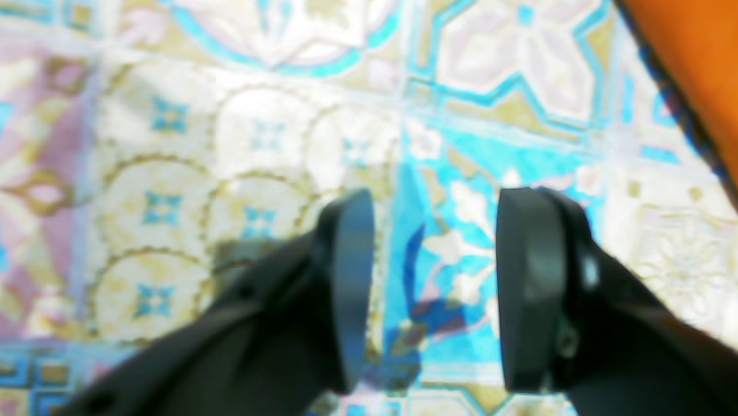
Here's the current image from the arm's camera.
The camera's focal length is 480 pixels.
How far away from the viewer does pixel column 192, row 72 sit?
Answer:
16.5 centimeters
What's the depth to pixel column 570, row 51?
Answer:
18.6 centimeters
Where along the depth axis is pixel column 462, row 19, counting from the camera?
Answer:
17.9 centimeters
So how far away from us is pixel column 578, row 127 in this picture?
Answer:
18.5 centimeters
